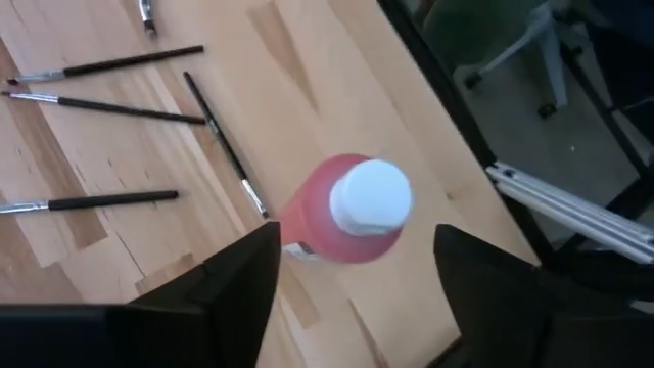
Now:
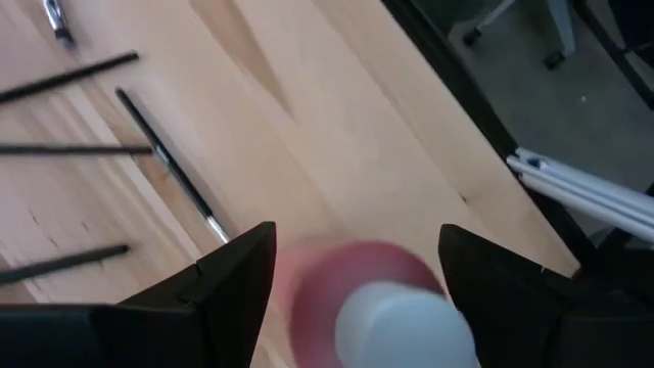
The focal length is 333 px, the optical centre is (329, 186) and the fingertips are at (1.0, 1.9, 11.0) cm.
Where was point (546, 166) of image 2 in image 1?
[517, 176]
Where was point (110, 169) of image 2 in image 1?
[171, 132]
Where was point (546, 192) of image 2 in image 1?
[516, 198]
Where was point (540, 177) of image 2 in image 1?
[512, 185]
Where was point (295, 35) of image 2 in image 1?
[328, 50]
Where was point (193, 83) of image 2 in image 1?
[244, 75]
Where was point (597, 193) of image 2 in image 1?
[561, 202]
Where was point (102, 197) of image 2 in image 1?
[162, 153]
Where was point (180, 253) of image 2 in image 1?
[217, 204]
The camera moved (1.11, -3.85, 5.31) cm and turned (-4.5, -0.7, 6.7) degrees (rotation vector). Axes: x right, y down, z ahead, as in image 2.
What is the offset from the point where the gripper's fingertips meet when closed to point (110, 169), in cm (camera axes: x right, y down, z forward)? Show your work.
In image 1: (171, 132)
Lens distortion: small
Corrected for the turn = (171, 132) rotated by (4.5, 0.7, -6.7) degrees = (167, 124)
Parallax in x = 167 - 110 = 57 px
Pixels from centre = 167 - 329 = -162 px
Depth = (focal length * move right - pixels from centre * move ahead) / parallax = (333 * 1.11 - (-162) * 5.31) / 57 = (369.63 - (-860.22)) / 57 = 1229.85 / 57 = 21.6 cm
Right of the camera: about -14.4 cm
Down from the camera: about -1.2 cm
From the fingertips = (right, down, depth) - fingertips = (-14.4, -1.2, 21.6) - (1.0, 1.9, 11.0) = (-15.4, -3.1, 10.6) cm
Between the fingers? no
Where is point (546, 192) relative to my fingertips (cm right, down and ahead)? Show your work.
In image 1: (516, 198)
Lens distortion: small
Corrected for the turn = (516, 198) rotated by (4.5, 0.7, -6.7) degrees = (521, 150)
Parallax in y = 150 - 192 = -42 px
Pixels from centre = 150 - 186 = -36 px
Depth = (focal length * move down - pixels from centre * move ahead) / parallax = (333 * (-3.85) - (-36) * 5.31) / (-42) = (-1282.05 - (-191.16)) / (-42) = -1090.89 / (-42) = 26.0 cm
Right of the camera: about 17.2 cm
Down from the camera: about 0.5 cm
From the fingertips = (right, down, depth) - fingertips = (17.2, 0.5, 26.0) - (1.0, 1.9, 11.0) = (16.2, -1.4, 15.0) cm
Between the fingers? no
